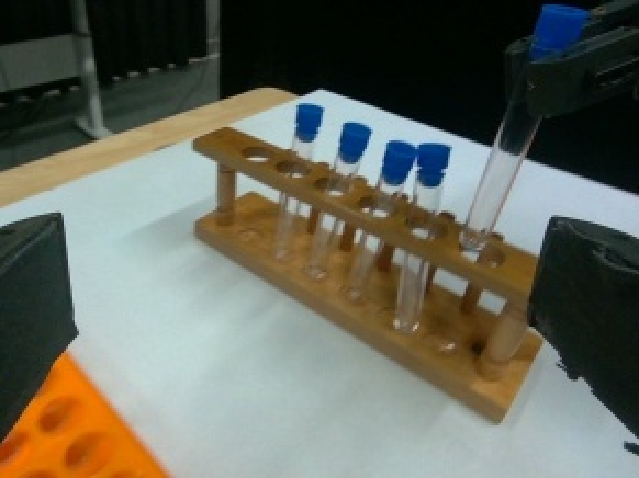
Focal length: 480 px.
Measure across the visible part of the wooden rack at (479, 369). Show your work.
True size ≈ 25.2 cm
Edge pixels: (194, 145), (537, 353)
Apparent size = sqrt((537 - 194)^2 + (353 - 145)^2) = 401 px
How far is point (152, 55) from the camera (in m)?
2.512
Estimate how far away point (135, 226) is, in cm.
38.8
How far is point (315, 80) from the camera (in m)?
1.373
